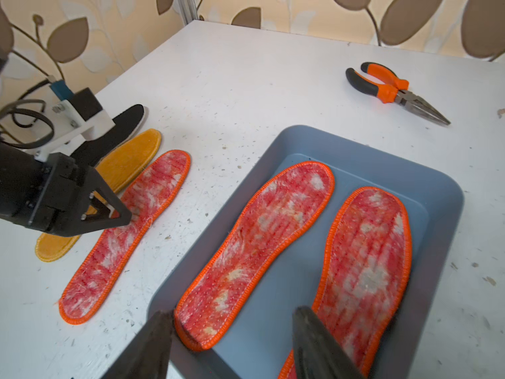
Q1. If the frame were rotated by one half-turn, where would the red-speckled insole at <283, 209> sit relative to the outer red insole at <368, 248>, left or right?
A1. Right.

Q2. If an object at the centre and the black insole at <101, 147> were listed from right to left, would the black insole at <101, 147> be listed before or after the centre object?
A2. After.

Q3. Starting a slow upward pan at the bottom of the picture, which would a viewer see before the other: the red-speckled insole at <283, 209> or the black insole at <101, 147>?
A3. The red-speckled insole.

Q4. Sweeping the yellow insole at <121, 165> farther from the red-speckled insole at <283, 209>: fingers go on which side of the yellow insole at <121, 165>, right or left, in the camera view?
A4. Right.

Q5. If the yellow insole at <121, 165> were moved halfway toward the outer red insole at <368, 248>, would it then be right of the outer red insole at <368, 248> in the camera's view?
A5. No.

